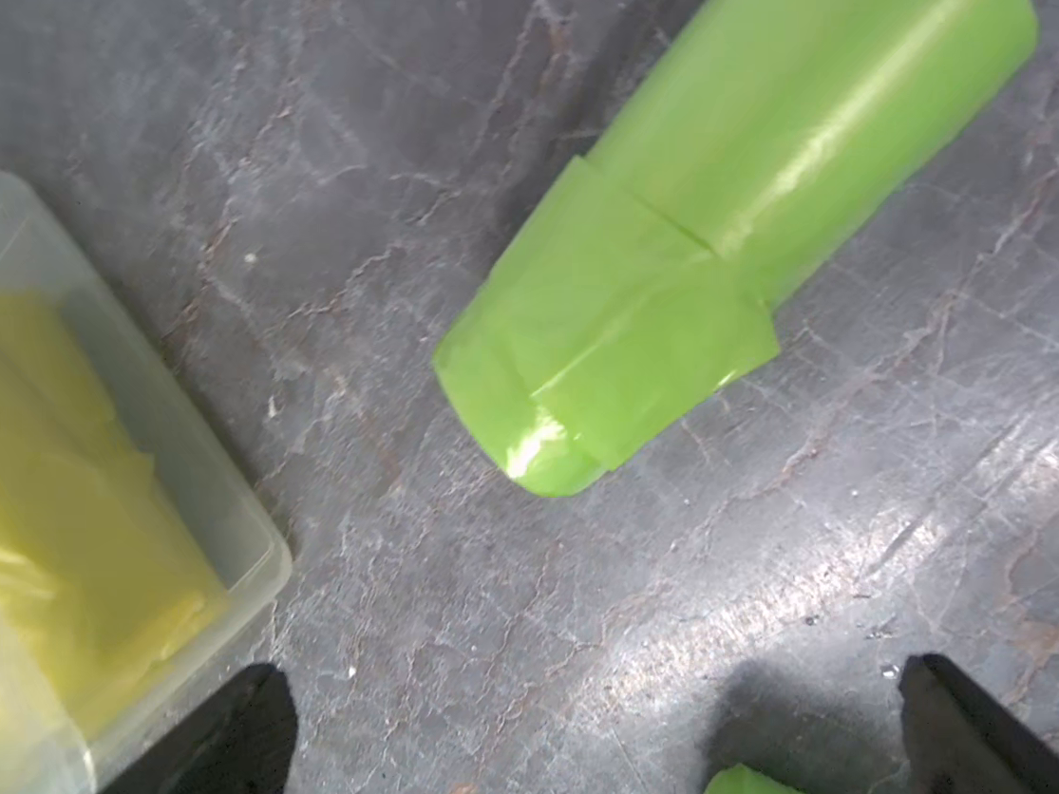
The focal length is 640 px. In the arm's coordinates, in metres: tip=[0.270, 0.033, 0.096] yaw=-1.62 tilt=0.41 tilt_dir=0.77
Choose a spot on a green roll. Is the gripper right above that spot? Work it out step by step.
Green roll: pixel (736, 194)
Going straight down, the gripper lands at: (690, 481)
Error right in the picture ≈ 0.013 m
Error up in the picture ≈ 0.073 m
Picture right, in the arm's axes = (cos(yaw), sin(yaw)) = (cos(-1.62), sin(-1.62)) = (-0.049, -0.999)
Picture up, in the arm's axes = (-sin(yaw), cos(yaw)) = (0.999, -0.049)
Move = error right × picture right + error up × picture up = 0.013 × (-0.049, -0.999) + 0.073 × (0.999, -0.049) = (0.072, -0.017) m
New position = tip + move = (0.270, 0.033) + (0.072, -0.017) = (0.342, 0.016) m
Length of the move = √(0.072² + (-0.017)²) = 0.074 m
Lined up (within 0.02 m)? 0.074 ≥ 0.02, so no
